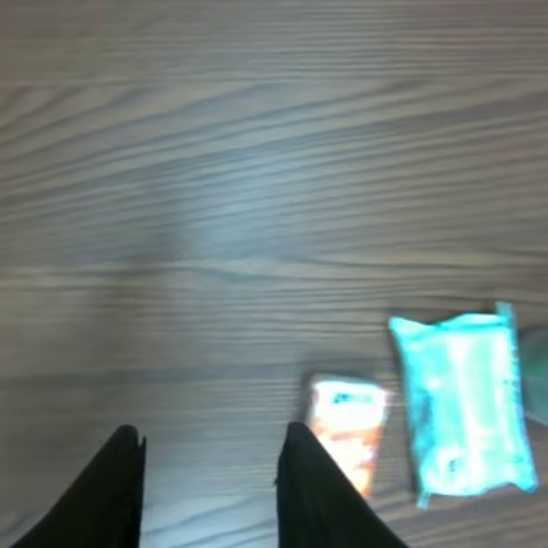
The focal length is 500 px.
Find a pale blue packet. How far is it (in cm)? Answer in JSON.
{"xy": [471, 448], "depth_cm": 32.8}
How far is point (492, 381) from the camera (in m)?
0.33
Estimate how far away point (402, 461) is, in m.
0.35
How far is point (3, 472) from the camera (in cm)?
33.2
